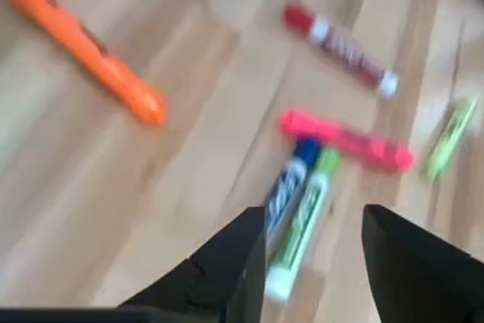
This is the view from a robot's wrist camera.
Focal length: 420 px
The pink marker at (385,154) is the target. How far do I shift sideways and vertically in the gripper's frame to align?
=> 0.075 meters right / 0.062 meters down
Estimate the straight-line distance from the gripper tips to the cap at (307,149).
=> Approx. 0.200 meters
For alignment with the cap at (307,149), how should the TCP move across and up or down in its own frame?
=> 0.009 meters right / 0.047 meters down
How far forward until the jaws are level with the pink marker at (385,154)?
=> Approx. 0.225 meters
